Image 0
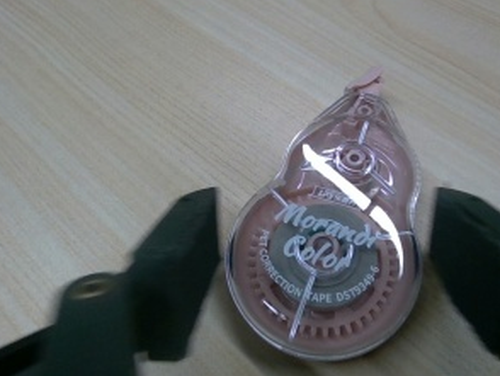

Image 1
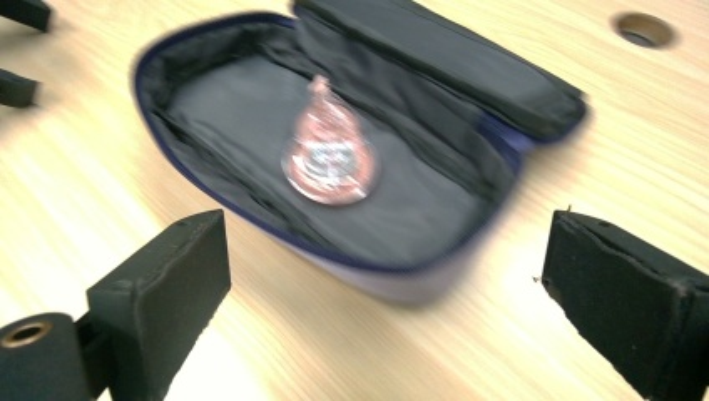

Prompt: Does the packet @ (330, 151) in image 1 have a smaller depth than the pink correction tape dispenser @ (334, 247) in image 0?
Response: no

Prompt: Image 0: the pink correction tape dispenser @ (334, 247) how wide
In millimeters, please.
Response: 43 millimeters

